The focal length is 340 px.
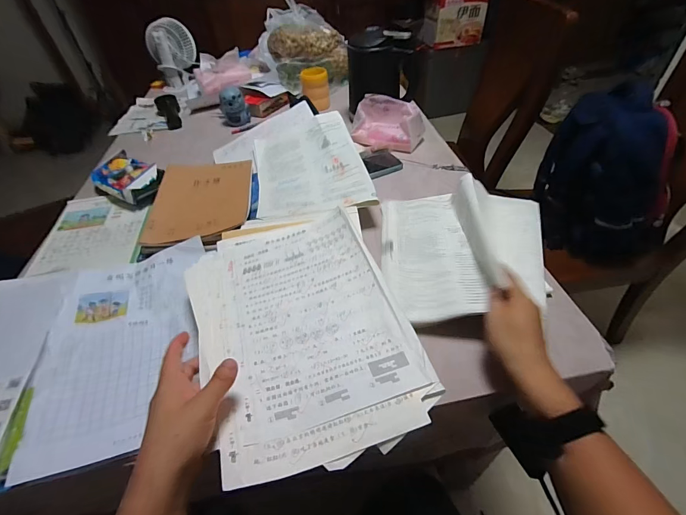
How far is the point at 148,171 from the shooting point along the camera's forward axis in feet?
2.223

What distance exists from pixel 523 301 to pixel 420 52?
235.9 centimetres

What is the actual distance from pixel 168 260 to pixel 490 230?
0.535 meters

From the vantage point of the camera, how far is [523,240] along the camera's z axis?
546mm

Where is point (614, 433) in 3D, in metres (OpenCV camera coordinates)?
(0.898, 0.583, 1.116)

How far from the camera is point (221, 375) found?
312mm

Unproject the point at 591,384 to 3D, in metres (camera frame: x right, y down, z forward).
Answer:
(0.294, 0.151, 0.399)

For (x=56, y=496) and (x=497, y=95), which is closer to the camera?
(x=56, y=496)

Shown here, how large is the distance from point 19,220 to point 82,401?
93.1cm

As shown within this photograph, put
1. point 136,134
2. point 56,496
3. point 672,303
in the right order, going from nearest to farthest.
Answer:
point 56,496 → point 136,134 → point 672,303

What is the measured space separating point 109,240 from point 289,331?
0.440 metres

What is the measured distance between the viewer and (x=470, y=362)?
42.0 cm

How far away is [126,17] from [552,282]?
8.705 ft

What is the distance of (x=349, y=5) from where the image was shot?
2.107 metres

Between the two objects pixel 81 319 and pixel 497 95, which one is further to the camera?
pixel 497 95

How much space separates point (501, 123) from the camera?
1.094m

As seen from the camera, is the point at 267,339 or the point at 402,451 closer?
the point at 267,339

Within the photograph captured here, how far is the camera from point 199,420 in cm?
28.3

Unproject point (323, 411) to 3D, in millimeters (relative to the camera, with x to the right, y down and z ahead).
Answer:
(-20, 154, 337)

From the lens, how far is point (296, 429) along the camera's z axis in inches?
12.78

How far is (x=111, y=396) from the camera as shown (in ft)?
1.321

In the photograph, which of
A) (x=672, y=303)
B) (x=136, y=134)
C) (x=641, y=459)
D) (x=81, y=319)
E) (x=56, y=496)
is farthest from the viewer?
(x=672, y=303)

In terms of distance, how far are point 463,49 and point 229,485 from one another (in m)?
2.538
